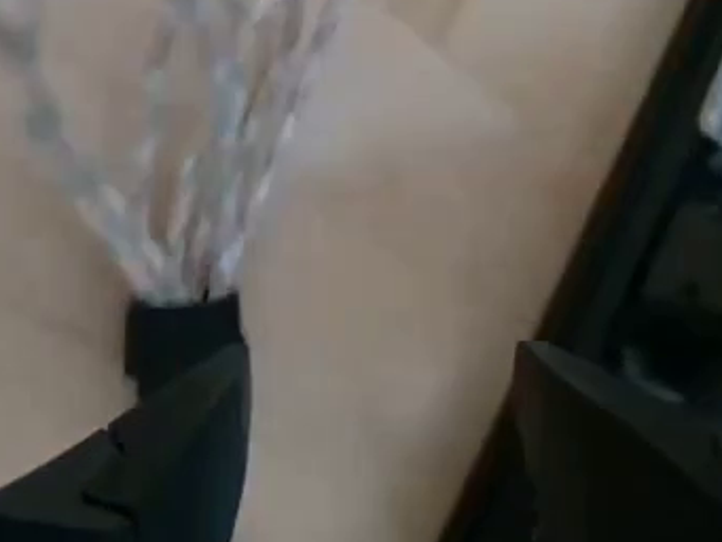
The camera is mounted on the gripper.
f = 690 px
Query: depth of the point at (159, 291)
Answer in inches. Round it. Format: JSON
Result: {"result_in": 5}
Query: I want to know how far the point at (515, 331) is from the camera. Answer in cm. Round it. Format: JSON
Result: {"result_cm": 20}
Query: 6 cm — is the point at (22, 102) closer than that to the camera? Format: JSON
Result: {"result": false}
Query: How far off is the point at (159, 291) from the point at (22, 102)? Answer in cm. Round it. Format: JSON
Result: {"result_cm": 4}
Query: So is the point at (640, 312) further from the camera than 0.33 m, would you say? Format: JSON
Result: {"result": false}
